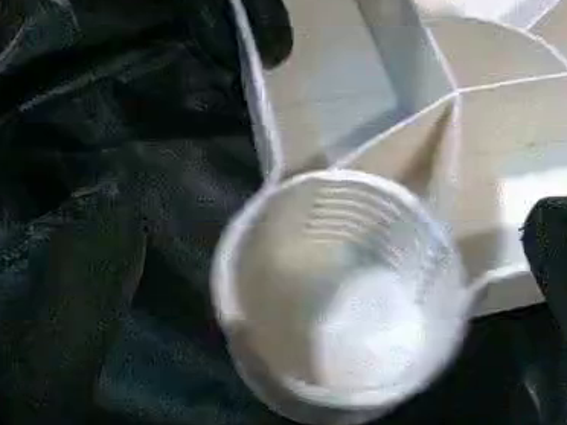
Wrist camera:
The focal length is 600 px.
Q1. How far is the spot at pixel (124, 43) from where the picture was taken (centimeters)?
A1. 19.5 cm

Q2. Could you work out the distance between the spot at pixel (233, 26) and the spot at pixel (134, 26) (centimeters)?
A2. 3.4 cm

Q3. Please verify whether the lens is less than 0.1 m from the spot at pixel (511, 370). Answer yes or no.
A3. no

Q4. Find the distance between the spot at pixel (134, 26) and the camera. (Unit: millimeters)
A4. 199 mm

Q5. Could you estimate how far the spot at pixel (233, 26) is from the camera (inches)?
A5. 7.7 in

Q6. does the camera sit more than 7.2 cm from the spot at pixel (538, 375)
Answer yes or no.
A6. yes

